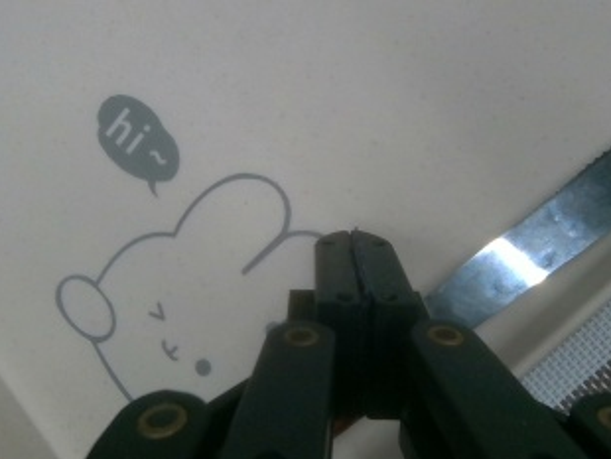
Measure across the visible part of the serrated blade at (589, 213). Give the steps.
Real size ≈ 1.5 cm
Opposite edges: (567, 184), (606, 234)
Size in pixels = sqrt((606 - 567)^2 + (234 - 184)^2) = 63 px
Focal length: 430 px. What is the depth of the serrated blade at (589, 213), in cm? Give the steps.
Distance = focal length * real size / size in pixels = 430 * 1.5 / 63 = 10.2 cm
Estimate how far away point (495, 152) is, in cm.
11.2
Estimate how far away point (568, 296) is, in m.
0.104
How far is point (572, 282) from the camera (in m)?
0.104
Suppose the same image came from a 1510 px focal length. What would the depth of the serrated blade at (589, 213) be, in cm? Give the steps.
Distance = focal length * real size / size in pixels = 1510 * 1.5 / 63 = 36.0 cm
